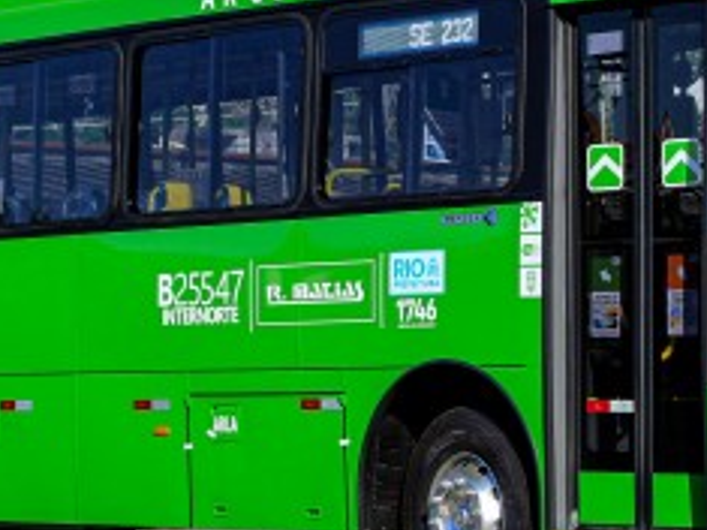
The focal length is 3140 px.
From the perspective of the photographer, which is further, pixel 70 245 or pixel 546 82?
pixel 70 245

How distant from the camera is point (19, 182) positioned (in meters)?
19.0

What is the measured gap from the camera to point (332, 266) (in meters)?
16.7

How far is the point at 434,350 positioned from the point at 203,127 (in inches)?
91.7

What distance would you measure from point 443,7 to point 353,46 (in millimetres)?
670

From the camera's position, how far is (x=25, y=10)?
19.2m

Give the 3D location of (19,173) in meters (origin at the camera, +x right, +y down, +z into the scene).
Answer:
(-2.02, -0.56, 19.01)

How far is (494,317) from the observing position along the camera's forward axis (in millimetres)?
15651

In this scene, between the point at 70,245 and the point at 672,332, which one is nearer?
the point at 672,332

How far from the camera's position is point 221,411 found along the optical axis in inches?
686

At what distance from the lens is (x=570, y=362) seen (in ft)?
50.2

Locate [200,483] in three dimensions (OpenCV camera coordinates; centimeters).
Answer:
(-85, 121, 1750)

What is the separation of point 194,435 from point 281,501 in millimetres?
933

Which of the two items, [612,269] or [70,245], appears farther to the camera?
[70,245]

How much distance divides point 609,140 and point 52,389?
4900mm

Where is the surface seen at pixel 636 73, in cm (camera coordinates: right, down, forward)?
(135, -91, 1505)

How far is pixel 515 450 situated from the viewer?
1555 cm

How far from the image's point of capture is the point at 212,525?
17431 mm

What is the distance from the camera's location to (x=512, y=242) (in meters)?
15.5

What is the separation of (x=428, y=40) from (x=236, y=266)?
73.9 inches

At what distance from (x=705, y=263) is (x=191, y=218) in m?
3.97
